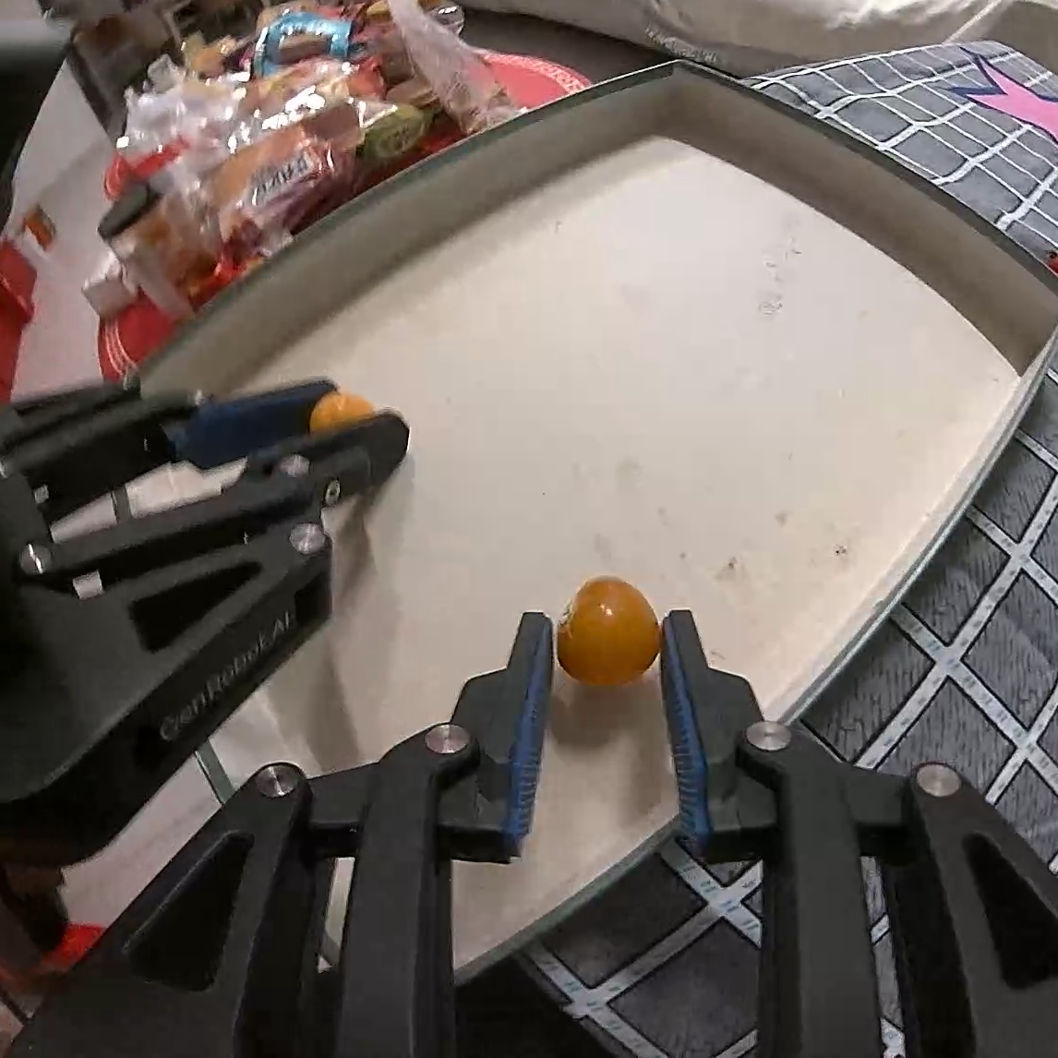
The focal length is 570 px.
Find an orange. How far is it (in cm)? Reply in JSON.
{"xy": [608, 634], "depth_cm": 11.0}
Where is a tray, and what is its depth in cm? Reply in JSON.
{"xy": [680, 339], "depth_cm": 17.6}
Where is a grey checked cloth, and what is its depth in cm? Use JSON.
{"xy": [665, 967], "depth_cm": 10.1}
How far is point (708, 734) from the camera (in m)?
0.079
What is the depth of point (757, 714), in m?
0.084
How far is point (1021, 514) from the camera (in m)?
0.145
